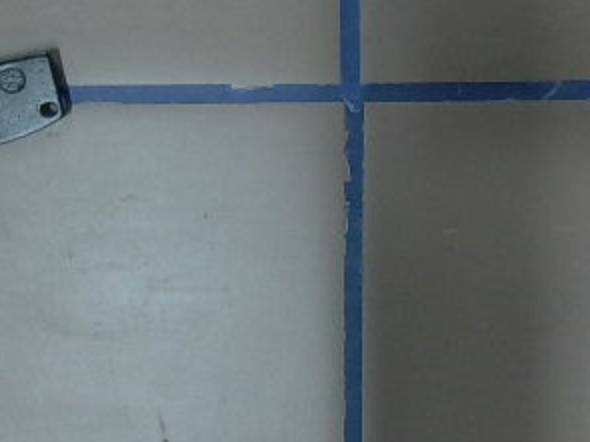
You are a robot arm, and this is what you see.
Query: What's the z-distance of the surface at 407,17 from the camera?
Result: The camera is 47.4 cm from the surface at 407,17.
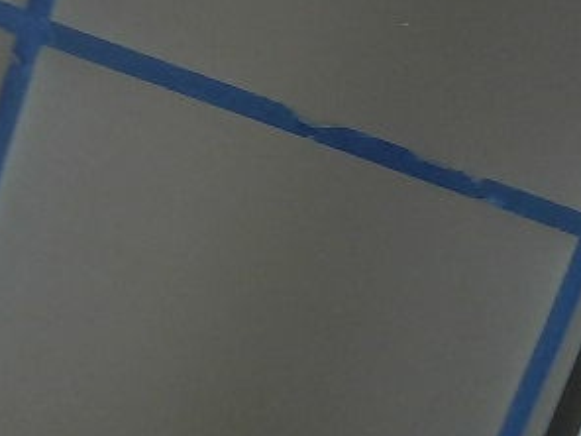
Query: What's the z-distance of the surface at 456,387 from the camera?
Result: The camera is 38.2 cm from the surface at 456,387.
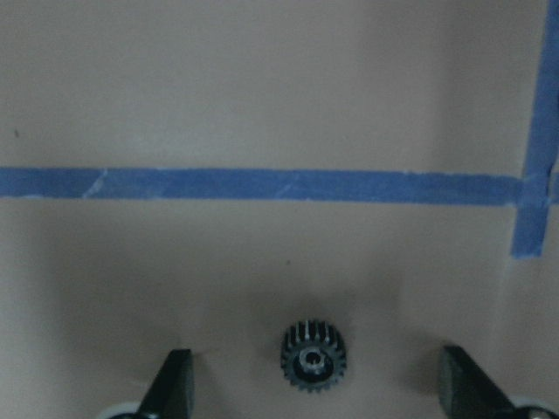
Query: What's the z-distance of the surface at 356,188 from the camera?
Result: The camera is 12.9 cm from the surface at 356,188.
